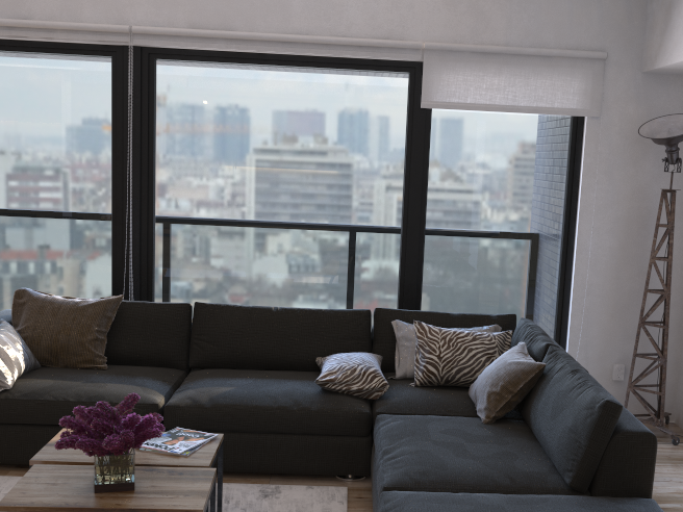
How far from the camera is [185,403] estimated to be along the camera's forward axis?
14.0ft

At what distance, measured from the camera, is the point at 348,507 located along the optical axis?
395 cm

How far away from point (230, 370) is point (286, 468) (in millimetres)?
768

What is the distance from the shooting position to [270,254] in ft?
17.9

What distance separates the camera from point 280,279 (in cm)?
548

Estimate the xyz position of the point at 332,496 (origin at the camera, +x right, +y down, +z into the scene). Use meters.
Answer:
(-0.04, 1.07, 4.06)

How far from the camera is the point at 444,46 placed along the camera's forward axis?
5199 millimetres

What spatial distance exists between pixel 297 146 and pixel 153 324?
1.33 metres

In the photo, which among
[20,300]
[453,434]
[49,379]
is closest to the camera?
[453,434]

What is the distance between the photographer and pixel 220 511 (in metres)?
3.80

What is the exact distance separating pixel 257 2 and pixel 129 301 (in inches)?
70.6

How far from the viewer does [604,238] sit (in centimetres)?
535

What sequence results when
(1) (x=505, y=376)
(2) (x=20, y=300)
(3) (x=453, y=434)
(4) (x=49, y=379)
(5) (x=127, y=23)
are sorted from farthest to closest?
(5) (x=127, y=23) → (2) (x=20, y=300) → (4) (x=49, y=379) → (1) (x=505, y=376) → (3) (x=453, y=434)

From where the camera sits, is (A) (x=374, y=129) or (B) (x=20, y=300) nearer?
(B) (x=20, y=300)

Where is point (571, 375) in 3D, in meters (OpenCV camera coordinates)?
(0.94, 0.49, 3.71)

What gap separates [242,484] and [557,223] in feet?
8.10

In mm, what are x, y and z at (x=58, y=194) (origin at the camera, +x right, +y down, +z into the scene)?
(-1625, -353, 5443)

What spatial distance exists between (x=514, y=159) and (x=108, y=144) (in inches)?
92.3

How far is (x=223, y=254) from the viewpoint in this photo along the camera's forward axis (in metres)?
5.47

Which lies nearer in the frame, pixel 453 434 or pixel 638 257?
pixel 453 434

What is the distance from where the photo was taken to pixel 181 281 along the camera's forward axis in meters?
5.49

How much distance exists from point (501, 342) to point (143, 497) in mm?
2184

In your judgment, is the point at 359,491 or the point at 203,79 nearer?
the point at 359,491
